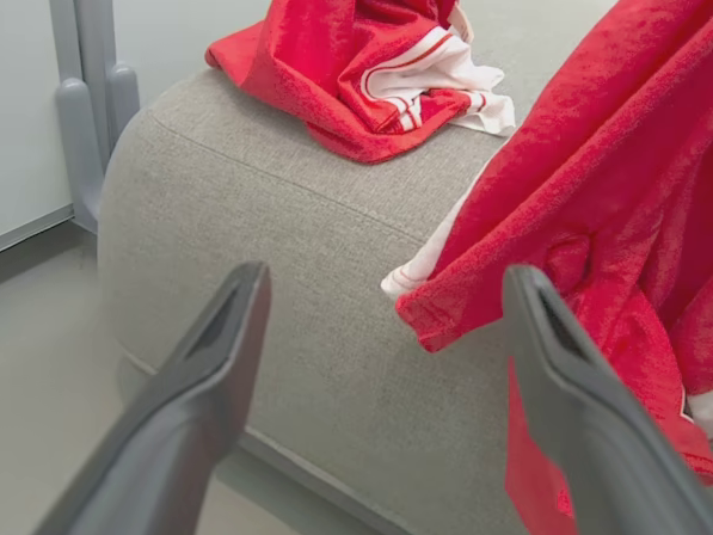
Looking at this photo, is the spot at pixel <69, 208> or the spot at pixel <588, 71> farther from where the picture was taken? the spot at pixel <69, 208>
How far off is the spot at pixel <532, 184> from whoever took this picture? around 22.7 cm
For this image, determine the depth of the spot at pixel <344, 257>. around 36.2 cm
From where the camera is, is the spot at pixel <194, 96> the more distant one compared to the spot at pixel <475, 447>? (yes/no) yes
